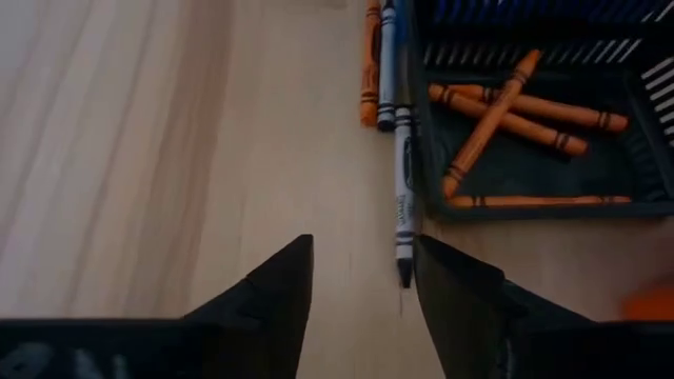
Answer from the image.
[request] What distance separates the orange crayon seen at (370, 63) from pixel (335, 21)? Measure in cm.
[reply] The distance is about 4.4cm.
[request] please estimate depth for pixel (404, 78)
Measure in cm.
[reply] That's 18.3cm.
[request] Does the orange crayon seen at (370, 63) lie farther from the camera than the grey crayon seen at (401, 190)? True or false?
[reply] True
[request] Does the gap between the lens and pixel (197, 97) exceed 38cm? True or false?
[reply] False
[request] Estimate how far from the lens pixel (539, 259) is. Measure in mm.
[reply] Close to 156mm.
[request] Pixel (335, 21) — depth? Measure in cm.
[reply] I'd say 20.5cm.
